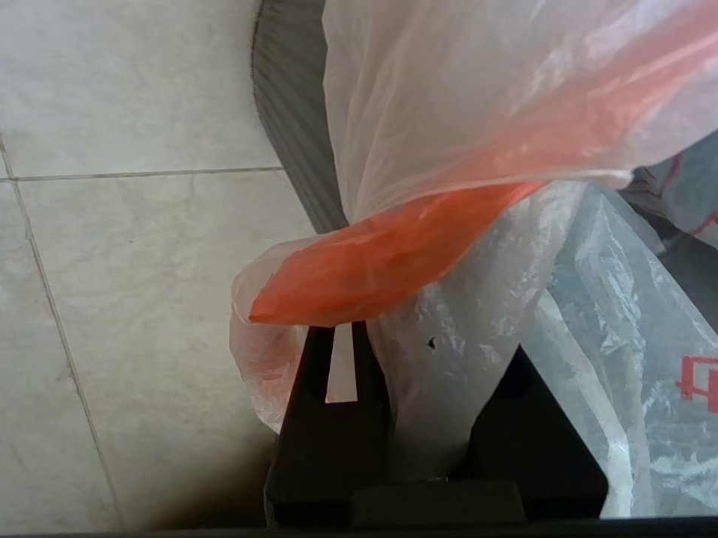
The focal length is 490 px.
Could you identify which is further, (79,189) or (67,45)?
(79,189)

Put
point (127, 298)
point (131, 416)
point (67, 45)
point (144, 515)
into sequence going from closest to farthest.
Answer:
point (67, 45), point (127, 298), point (131, 416), point (144, 515)

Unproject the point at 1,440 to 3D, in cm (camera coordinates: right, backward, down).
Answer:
(-32.5, -43.4, 15.7)

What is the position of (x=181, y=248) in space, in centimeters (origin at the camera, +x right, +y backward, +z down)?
(-14.3, -38.9, -1.6)

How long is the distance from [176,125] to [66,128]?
0.227 feet

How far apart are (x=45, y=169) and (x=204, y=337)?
0.616 ft

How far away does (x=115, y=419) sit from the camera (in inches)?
18.14

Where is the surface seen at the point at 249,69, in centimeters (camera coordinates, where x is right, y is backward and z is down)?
(-7.6, -33.6, -13.8)

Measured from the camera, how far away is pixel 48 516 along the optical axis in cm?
50.2

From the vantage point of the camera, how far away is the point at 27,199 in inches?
13.22

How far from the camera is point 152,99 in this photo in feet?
1.075

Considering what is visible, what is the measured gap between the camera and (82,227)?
1.173ft

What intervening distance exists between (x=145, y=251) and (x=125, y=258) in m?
0.016

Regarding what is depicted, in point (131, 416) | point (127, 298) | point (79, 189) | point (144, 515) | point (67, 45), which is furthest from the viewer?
point (144, 515)

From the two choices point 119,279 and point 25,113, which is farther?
point 119,279

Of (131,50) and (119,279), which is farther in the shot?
(119,279)

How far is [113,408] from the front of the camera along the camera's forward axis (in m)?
0.452

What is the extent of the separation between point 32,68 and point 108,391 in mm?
279

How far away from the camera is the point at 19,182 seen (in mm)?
329

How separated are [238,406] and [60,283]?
21.1 centimetres

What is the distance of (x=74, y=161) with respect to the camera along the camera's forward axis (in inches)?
13.10

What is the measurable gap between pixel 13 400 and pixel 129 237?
0.629ft

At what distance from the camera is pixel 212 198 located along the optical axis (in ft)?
1.232
